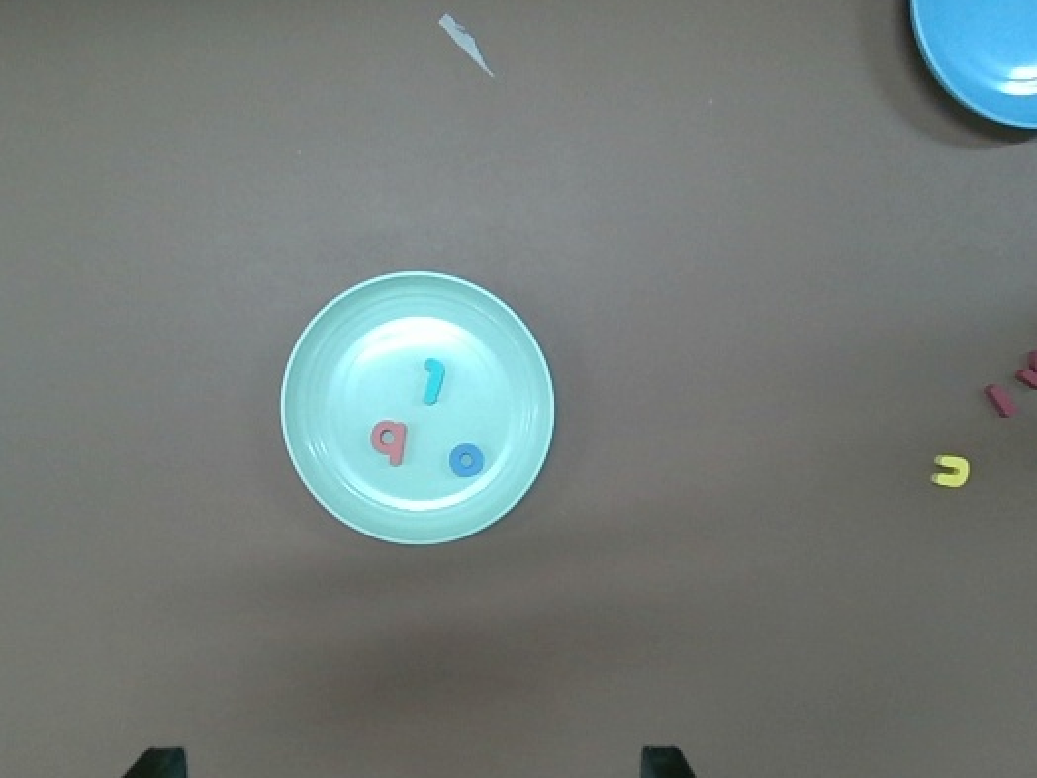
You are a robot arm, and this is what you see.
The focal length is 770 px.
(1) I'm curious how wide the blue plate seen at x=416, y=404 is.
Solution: ~0.197 meters.
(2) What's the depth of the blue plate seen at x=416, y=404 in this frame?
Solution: ~0.574 meters.
